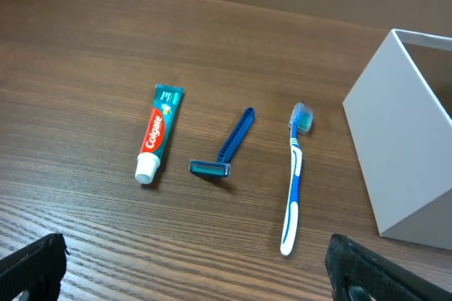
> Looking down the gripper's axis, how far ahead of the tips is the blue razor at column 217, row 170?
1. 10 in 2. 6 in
2
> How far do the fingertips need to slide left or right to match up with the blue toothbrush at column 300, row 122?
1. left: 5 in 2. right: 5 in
2
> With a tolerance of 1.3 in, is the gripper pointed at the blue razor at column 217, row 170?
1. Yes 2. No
2
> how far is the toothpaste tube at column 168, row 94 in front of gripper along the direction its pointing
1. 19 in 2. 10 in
2
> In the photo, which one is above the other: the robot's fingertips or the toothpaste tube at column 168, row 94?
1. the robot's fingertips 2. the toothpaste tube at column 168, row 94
2
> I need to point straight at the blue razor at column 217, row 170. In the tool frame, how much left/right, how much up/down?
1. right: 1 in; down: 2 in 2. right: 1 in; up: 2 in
1
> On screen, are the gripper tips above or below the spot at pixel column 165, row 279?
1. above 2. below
1
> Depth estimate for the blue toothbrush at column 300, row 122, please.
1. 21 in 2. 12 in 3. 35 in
2
